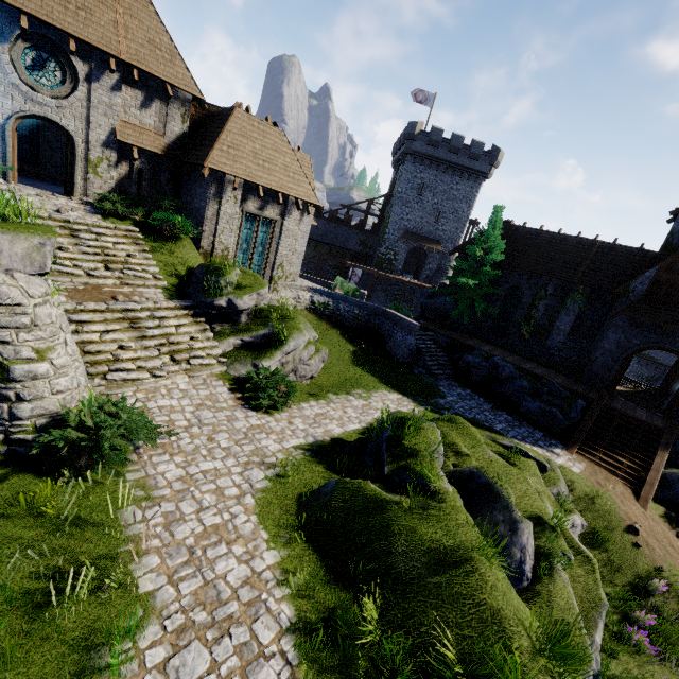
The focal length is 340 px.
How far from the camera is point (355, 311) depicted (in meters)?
24.3

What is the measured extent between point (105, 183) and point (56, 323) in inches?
473

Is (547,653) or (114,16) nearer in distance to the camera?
(547,653)

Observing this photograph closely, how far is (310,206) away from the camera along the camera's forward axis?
23328 mm

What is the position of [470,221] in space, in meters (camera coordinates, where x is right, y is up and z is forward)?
(17.60, 15.89, 45.59)

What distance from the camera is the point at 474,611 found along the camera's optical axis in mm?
5500

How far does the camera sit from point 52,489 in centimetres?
630

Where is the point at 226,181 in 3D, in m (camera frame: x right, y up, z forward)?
(-5.38, 7.50, 16.16)

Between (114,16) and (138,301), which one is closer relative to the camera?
(138,301)

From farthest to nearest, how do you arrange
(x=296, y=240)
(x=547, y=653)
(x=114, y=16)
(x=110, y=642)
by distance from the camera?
(x=296, y=240)
(x=114, y=16)
(x=547, y=653)
(x=110, y=642)

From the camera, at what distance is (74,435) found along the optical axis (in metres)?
6.57

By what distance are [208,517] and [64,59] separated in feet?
58.3

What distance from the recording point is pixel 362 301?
79.9 feet

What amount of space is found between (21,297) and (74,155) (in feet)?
39.6

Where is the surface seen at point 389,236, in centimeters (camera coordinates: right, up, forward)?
(640, 1314, 4312)

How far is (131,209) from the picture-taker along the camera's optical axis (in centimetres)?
1484

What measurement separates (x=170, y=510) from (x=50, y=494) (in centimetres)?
197

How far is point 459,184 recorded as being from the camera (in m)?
41.3

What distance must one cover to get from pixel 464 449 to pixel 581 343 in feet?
56.6

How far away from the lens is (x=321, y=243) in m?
44.8

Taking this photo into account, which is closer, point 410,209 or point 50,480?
point 50,480

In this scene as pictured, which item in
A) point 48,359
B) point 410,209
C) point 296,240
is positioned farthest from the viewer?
point 410,209

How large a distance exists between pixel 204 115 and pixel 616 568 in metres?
26.5
